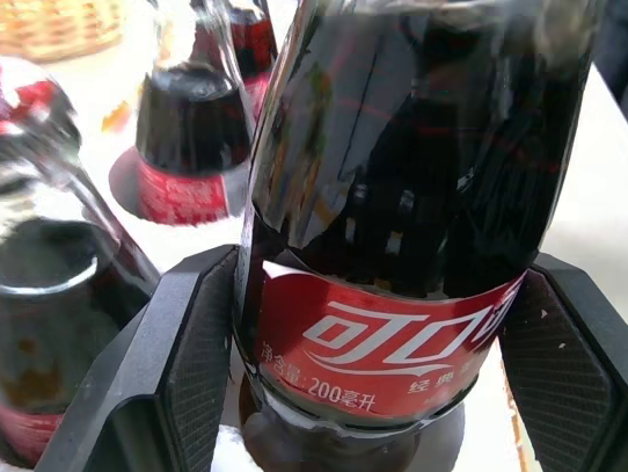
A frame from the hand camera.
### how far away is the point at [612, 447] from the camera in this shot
62 mm

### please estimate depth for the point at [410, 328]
67 mm

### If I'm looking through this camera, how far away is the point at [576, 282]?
76 mm

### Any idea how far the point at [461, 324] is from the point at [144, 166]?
136 mm

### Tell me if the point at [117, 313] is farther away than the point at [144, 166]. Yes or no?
no

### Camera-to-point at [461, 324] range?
69 mm

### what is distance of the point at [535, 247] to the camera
70 mm

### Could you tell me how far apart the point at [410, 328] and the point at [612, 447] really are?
31 mm

